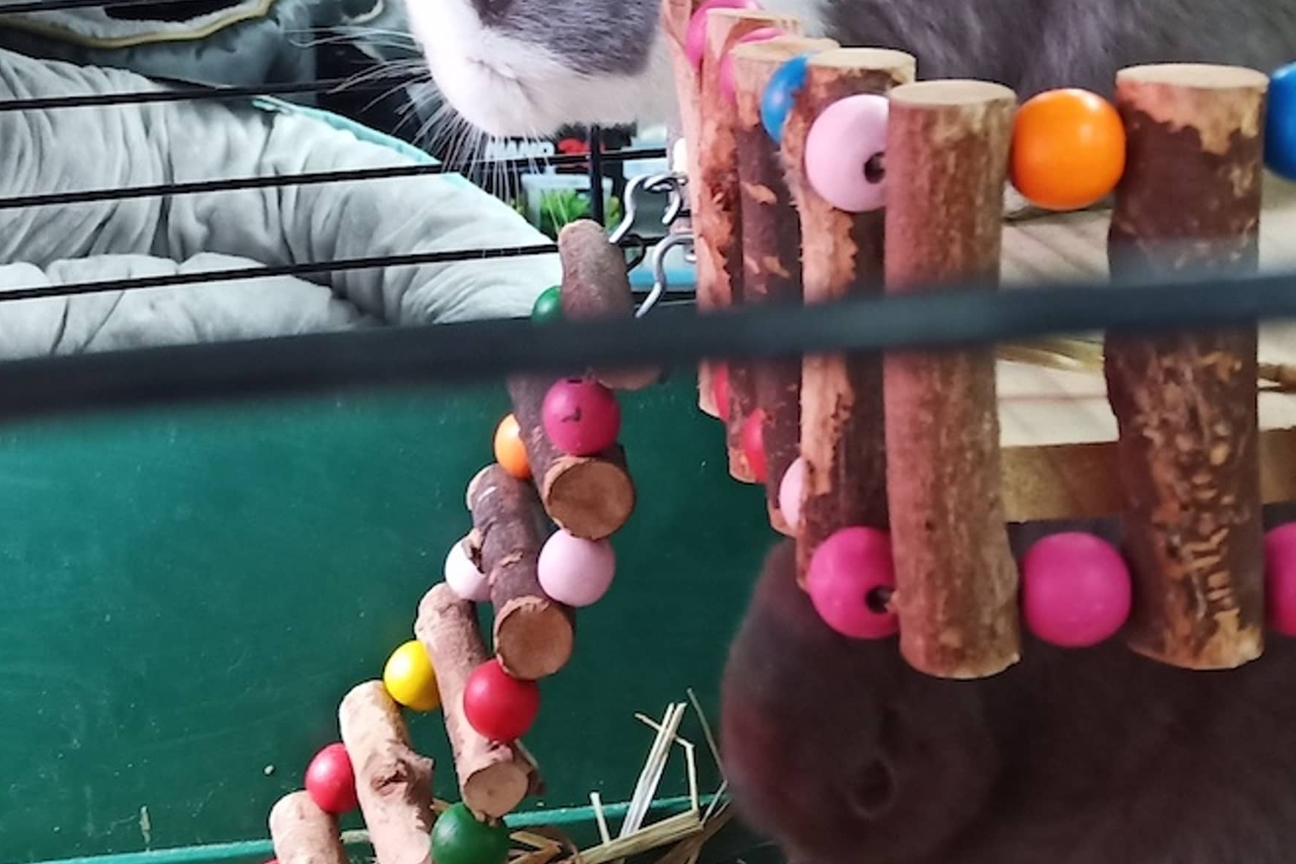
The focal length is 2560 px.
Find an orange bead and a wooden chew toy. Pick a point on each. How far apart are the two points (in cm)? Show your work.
Orange bead: at (1068, 149), depth: about 38.2 cm
Wooden chew toy: at (1189, 370), depth: about 38.6 cm
Gap in the image plane: about 3.8 cm
Depth gap = 38.6 - 38.2 = 0.4 cm
Straight-line distance = sqrt(gap in the image plane^2 + depth gap^2) = sqrt(3.8^2 + 0.4^2) = 3.8 cm
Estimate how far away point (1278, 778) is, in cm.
48.6
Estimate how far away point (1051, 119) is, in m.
0.38
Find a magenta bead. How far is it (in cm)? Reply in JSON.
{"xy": [1074, 589], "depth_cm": 40.6}
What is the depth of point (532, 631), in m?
0.55
